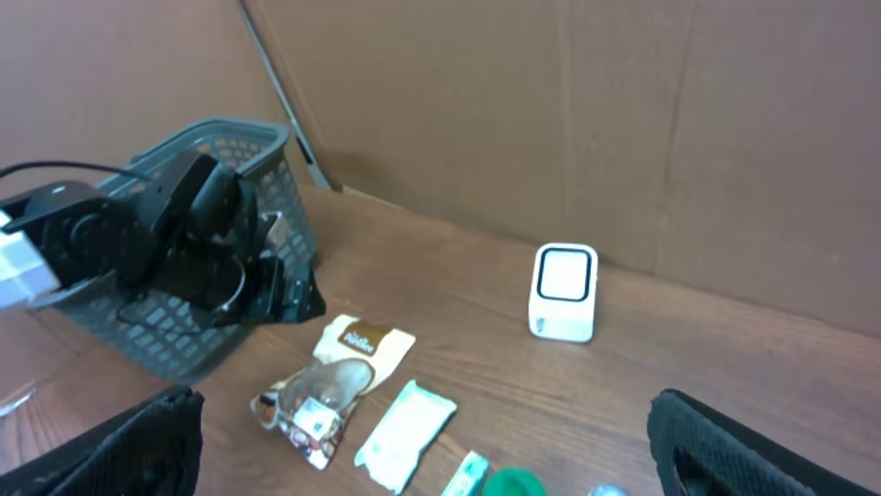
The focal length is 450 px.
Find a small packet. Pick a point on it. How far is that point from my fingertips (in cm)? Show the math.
Where the fingertips would meet: pixel (435, 409), depth ≈ 9.5 cm
Small packet: pixel (420, 411), depth ≈ 59.1 cm
Ahead = object depth - fingertip depth = 59.1 - 9.5 = 49.6 cm
Right of the fingertips ≈ -2.1 cm
Down from the fingertips ≈ 18.5 cm
Total distance = sqrt(ahead^2 + right^2 + down^2) = sqrt(49.6^2 + (-2.1)^2 + 18.5^2) = 53.0 cm
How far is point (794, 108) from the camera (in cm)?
46.0
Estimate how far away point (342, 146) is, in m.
1.022
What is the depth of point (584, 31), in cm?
53.3
